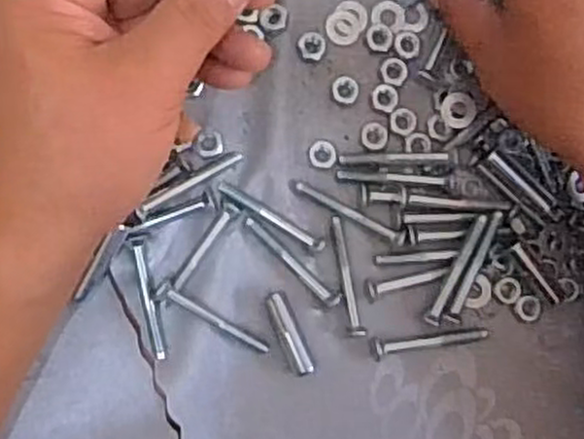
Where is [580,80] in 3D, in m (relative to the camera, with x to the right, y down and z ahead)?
(0.112, -0.054, 0.290)

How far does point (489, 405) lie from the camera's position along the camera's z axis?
35.8 cm

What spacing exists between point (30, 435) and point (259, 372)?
103 millimetres

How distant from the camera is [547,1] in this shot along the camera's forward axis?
290mm

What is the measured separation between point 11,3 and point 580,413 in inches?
12.06

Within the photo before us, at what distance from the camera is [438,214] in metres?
0.355

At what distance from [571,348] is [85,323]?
231 mm

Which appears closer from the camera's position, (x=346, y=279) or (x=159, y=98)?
(x=159, y=98)

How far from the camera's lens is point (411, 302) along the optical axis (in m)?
0.352

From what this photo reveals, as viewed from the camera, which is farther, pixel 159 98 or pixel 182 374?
pixel 182 374

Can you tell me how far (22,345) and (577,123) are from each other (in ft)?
0.743

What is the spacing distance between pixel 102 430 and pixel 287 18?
0.205 metres

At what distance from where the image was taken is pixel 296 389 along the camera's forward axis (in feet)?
1.151

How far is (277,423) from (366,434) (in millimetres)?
42

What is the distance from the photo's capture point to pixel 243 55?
305 mm

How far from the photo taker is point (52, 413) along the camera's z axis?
0.339 m

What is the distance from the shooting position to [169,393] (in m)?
0.342

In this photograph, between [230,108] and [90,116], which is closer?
[90,116]

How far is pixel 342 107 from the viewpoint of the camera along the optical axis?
1.188 ft

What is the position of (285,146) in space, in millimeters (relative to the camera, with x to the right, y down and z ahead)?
(-3, -34, 357)

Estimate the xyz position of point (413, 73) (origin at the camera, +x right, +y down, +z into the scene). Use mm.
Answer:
(59, -70, 364)
